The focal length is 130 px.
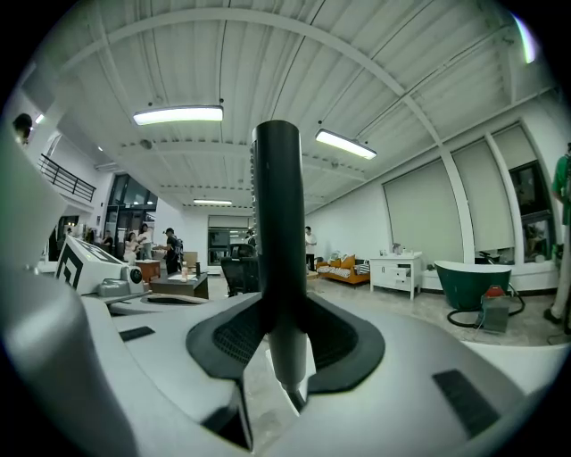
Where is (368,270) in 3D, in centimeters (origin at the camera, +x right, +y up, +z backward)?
(204.9, -112.7, -301.8)

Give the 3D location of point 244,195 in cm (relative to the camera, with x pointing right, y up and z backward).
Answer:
(-143.9, 105.1, -433.0)

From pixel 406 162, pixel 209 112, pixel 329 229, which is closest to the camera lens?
pixel 209 112

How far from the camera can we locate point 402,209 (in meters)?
2.507

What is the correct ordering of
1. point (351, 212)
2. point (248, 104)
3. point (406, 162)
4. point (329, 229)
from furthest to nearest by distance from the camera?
point (329, 229)
point (351, 212)
point (406, 162)
point (248, 104)

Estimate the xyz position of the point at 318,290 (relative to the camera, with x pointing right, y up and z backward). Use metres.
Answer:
(0.764, -1.581, -3.087)

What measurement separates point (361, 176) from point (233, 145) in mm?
3038

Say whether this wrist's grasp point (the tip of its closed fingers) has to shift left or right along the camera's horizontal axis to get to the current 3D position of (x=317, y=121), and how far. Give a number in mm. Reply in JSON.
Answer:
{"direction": "right", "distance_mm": 467}

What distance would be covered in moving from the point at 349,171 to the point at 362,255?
7.568ft

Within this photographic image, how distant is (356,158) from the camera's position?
8.517 ft

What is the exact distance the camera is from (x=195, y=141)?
1874mm

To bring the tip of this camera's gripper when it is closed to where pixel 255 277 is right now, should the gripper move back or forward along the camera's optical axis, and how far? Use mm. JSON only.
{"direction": "forward", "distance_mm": 1240}

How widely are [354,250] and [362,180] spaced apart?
2.015m

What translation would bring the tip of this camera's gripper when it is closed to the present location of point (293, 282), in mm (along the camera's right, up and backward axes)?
(11, 20, 30)

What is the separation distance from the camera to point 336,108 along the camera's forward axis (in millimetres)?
1459

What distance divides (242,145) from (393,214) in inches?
141.99

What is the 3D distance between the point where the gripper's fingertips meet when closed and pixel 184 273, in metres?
1.599

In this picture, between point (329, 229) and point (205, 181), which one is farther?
point (329, 229)

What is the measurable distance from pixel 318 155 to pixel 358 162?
0.981 m

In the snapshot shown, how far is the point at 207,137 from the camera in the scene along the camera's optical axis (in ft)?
6.060

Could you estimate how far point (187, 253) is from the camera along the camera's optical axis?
4390 mm

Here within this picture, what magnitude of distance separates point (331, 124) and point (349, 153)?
892 mm

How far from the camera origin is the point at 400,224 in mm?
2568

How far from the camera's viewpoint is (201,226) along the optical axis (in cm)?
489.4

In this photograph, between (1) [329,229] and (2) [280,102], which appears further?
(1) [329,229]

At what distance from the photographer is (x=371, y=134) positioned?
1853 millimetres

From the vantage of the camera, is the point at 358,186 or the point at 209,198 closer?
the point at 358,186
